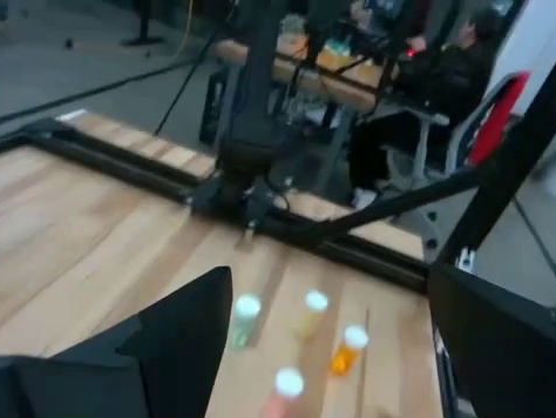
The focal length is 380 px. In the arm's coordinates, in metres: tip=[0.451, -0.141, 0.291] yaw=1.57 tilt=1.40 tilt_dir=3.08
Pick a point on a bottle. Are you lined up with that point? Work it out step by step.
Bottle: at (353, 344)
Spot straight below the gripper: below the image
Offset right in the image ~ 0.133 m
Offset up in the image ~ 0.198 m
Image right, in the arm's axes = (cos(yaw), sin(yaw)) = (cos(1.57), sin(1.57)) = (0.001, 1.000)
Image up, in the arm's axes = (-sin(yaw), cos(yaw)) = (-1.000, 0.001)
Move = offset right * image right + offset up * image up = 0.133 * (0.001, 1.000) + 0.198 * (-1.000, 0.001) = (-0.198, 0.133) m
Goal = tip + move = (0.451, -0.141) + (-0.198, 0.133) = (0.253, -0.008) m
Length of the move = sqrt((-0.198)**2 + 0.133**2) = 0.239 m
Lined up (within 0.02 m)? 0.239 >= 0.02, so no
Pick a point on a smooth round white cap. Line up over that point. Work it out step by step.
Smooth round white cap: at (317, 301)
Spot straight below the gripper: below the image
Offset right in the image ~ 0.094 m
Offset up in the image ~ 0.250 m
Image right, in the arm's axes = (cos(yaw), sin(yaw)) = (cos(1.57), sin(1.57)) = (0.001, 1.000)
Image up, in the arm's axes = (-sin(yaw), cos(yaw)) = (-1.000, 0.001)
Move = offset right * image right + offset up * image up = 0.094 * (0.001, 1.000) + 0.250 * (-1.000, 0.001) = (-0.250, 0.094) m
Goal = tip + move = (0.451, -0.141) + (-0.250, 0.094) = (0.201, -0.047) m
Length of the move = sqrt((-0.250)**2 + 0.094**2) = 0.267 m
Lined up before the move (within 0.02 m)? 0.267 >= 0.02, so no
